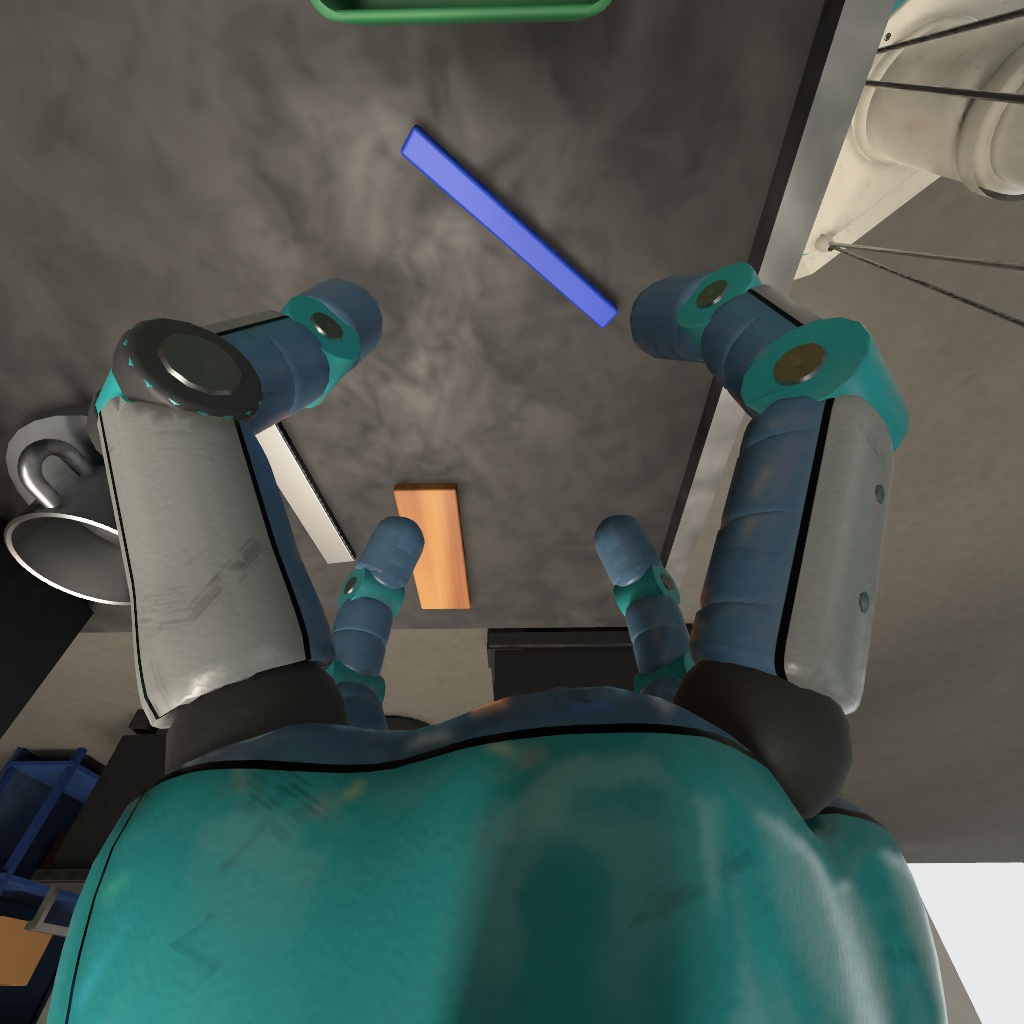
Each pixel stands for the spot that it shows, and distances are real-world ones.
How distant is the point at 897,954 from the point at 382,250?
0.31 metres

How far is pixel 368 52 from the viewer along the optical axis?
0.709 feet

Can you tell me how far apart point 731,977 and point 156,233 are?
0.36 meters

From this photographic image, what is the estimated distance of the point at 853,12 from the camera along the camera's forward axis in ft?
0.64

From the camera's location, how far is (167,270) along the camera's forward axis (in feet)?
0.91

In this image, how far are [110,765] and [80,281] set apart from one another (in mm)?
3267

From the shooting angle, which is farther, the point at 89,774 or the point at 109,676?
the point at 89,774

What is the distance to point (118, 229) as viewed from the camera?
26.4 cm

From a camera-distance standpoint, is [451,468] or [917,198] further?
[917,198]

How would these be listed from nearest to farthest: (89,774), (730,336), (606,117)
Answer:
(730,336), (606,117), (89,774)

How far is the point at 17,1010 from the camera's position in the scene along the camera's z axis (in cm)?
308.9

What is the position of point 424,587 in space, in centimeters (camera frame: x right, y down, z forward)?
(-8.4, 7.3, 46.6)

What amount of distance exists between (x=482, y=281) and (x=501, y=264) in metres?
0.01

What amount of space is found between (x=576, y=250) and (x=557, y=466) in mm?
154

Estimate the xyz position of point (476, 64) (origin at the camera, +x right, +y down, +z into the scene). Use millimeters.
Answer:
(-16, -202, 219)

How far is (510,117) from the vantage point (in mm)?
232

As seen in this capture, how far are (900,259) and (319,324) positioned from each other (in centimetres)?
152.9

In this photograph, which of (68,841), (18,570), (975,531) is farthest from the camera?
(68,841)

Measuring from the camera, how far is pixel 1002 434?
1484 mm

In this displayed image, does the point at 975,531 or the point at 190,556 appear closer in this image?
the point at 190,556

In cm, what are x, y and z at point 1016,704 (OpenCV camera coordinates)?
(286.9, 109.5, 275.9)

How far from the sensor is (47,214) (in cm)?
25.9

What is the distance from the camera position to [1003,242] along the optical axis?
1117 mm
